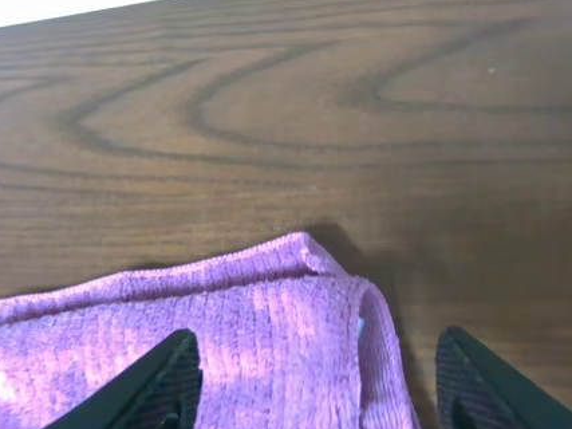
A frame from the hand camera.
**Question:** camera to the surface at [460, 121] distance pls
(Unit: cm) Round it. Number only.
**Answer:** 22

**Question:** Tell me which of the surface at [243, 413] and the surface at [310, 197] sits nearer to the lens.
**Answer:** surface at [243, 413]

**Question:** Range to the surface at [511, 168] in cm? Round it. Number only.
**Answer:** 20

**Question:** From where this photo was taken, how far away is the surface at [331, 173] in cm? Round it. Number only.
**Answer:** 23

